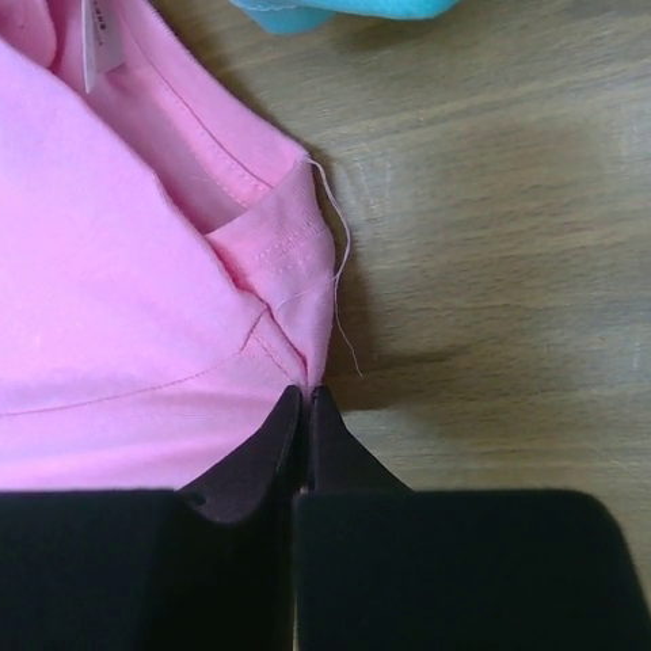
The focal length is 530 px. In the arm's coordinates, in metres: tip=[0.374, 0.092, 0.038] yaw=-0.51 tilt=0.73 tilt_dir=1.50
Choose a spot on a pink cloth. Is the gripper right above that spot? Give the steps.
Pink cloth: at (113, 267)
Spot straight below the gripper: (335, 375)
Error right in the image: about -0.072 m
Error up in the image: about 0.034 m
Image right, in the arm's axes = (cos(yaw), sin(yaw)) = (cos(-0.51), sin(-0.51)) = (0.873, -0.488)
Image up, in the arm's axes = (-sin(yaw), cos(yaw)) = (0.488, 0.873)
Move = error right * image right + error up * image up = -0.072 * (0.873, -0.488) + 0.034 * (0.488, 0.873) = (-0.046, 0.065) m
Target = tip + move = (0.374, 0.092) + (-0.046, 0.065) = (0.328, 0.157) m
Length of the move = sqrt((-0.046)^2 + 0.065^2) = 0.080 m
Lined up (within 0.02 m)? 0.080 >= 0.02, so no
